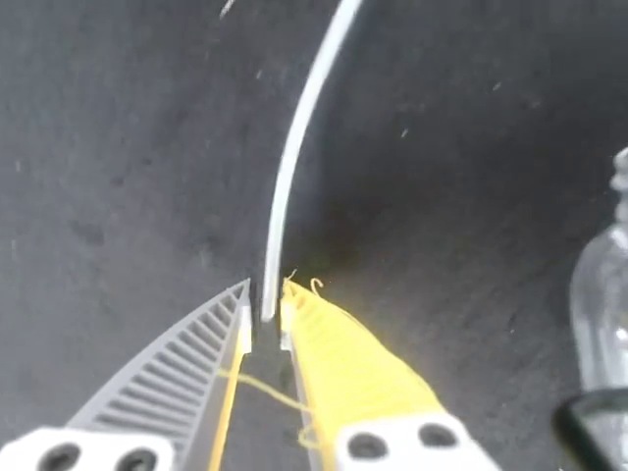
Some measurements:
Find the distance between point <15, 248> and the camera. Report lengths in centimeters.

It's 13.8 cm away.

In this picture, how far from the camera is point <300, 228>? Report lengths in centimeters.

About 11.9 cm.

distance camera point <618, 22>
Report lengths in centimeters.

Close to 9.1 cm.

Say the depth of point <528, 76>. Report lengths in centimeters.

Estimated at 9.7 cm.

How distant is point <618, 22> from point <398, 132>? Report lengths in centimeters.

Close to 4.9 cm.

